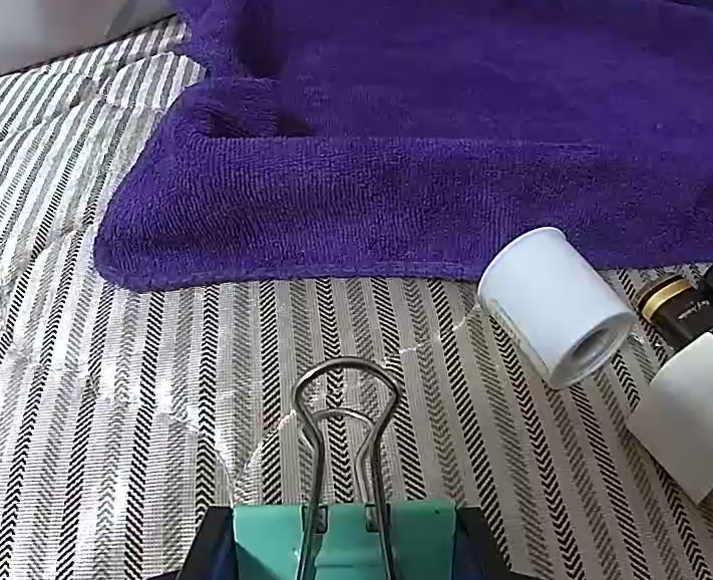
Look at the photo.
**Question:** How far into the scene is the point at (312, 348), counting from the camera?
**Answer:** Roughly 15.8 cm from the viewpoint.

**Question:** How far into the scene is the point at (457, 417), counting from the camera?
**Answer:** Roughly 14.3 cm from the viewpoint.

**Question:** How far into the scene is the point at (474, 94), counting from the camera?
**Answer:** Roughly 26.0 cm from the viewpoint.

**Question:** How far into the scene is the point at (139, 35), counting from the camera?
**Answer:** Roughly 32.8 cm from the viewpoint.

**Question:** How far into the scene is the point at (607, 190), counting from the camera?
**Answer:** Roughly 16.7 cm from the viewpoint.

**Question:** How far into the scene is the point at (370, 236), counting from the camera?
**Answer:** Roughly 17.0 cm from the viewpoint.

